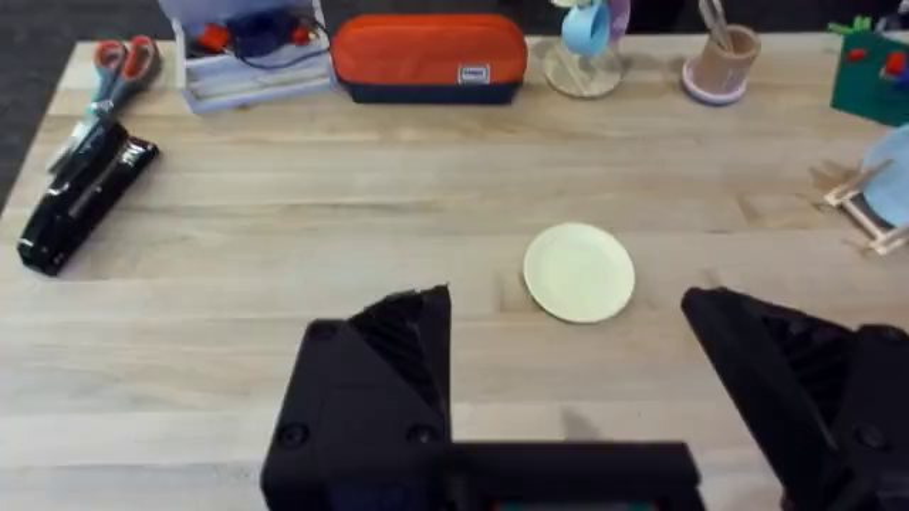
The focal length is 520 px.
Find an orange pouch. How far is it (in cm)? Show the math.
Location: (425, 57)
Opposite edges: (333, 58), (527, 58)
Size in the image = 527 − 333 = 194 px
Actual size ≈ 23.3 cm
Distance from the camera = focal length × actual size / size in the image = 520 × 23.3 / 194 = 62.5 cm
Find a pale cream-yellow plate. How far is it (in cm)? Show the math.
Location: (581, 273)
Opposite edges: (521, 272), (635, 272)
Size in the image = 635 − 521 = 114 px
Actual size ≈ 11.8 cm
Distance from the camera = focal length × actual size / size in the image = 520 × 11.8 / 114 = 53.8 cm
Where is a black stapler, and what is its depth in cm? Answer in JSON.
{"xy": [78, 199], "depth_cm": 55.0}
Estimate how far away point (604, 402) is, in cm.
48.8
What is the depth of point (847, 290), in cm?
53.8
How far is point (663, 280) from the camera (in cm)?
54.4
